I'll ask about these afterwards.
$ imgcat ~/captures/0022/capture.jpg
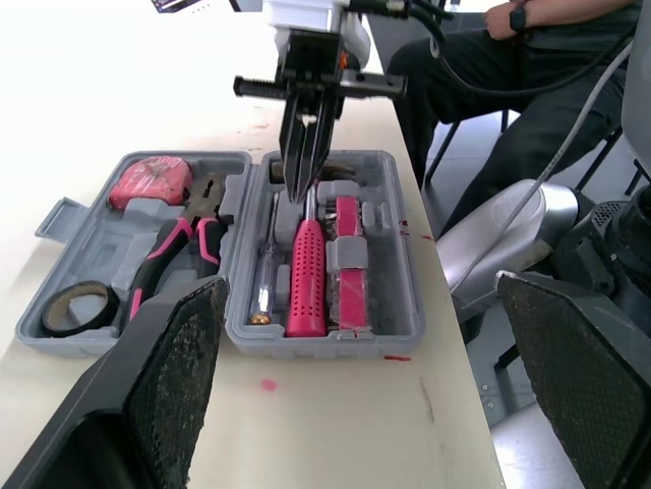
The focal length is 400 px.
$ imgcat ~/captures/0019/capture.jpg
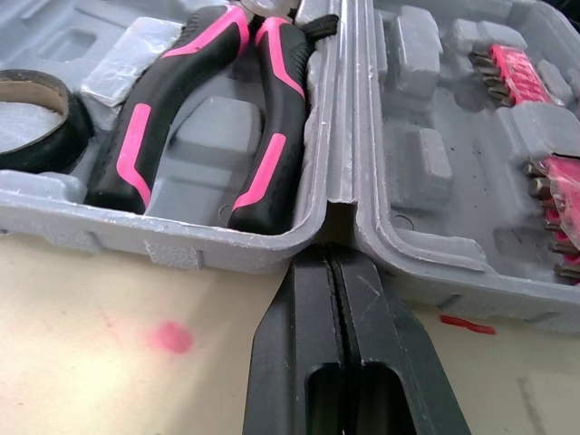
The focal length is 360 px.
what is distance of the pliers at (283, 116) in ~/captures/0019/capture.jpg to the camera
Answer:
4.2 in
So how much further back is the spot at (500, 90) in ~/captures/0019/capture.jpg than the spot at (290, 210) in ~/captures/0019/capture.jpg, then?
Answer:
1.9 in
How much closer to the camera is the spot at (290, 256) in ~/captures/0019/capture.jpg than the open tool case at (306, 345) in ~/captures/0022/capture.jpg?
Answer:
5.7 in
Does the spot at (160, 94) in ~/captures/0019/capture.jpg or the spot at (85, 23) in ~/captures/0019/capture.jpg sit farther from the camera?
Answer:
the spot at (85, 23) in ~/captures/0019/capture.jpg
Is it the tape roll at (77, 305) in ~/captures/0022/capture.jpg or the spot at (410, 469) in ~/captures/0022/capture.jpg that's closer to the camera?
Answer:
the spot at (410, 469) in ~/captures/0022/capture.jpg
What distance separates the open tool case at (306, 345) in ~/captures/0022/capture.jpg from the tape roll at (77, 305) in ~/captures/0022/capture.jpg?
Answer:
5.8 in
